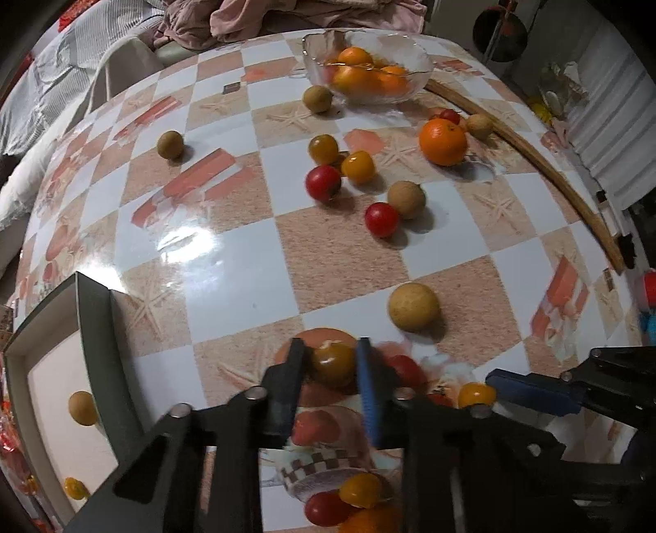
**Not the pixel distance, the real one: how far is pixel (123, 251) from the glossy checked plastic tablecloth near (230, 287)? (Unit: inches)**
4.0in

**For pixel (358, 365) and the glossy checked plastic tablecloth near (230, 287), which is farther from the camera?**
the glossy checked plastic tablecloth near (230, 287)

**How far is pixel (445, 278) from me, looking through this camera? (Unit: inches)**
5.6in

